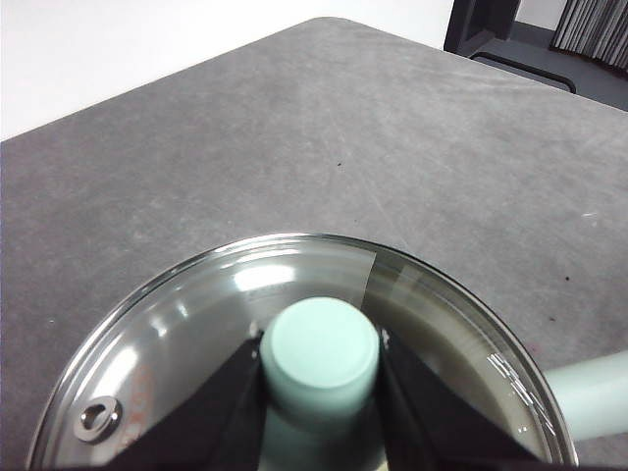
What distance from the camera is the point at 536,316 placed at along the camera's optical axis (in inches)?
13.86

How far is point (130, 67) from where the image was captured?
0.550 meters

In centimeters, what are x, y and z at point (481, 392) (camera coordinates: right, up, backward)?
(5.8, -5.7, -16.2)

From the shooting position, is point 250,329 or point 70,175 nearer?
point 250,329

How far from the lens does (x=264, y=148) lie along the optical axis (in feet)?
1.608

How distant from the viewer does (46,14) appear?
1.476 ft

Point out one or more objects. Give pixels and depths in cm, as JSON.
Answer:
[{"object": "lid knob", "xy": [321, 354], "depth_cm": 10.6}]

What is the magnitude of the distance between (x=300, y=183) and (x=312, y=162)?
4.0 centimetres

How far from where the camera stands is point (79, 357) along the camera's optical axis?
0.144 m

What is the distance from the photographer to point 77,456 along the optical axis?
0.132m

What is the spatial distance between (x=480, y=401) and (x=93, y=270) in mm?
307

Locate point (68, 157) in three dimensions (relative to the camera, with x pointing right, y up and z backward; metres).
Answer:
(-0.257, 0.080, -0.455)

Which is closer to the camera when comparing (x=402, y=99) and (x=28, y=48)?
(x=28, y=48)

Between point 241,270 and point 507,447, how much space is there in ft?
0.410

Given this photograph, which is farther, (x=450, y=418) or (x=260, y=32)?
(x=260, y=32)

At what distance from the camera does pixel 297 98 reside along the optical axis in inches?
22.65

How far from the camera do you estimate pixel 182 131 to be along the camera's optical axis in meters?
0.500

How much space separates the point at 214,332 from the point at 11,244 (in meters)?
0.296
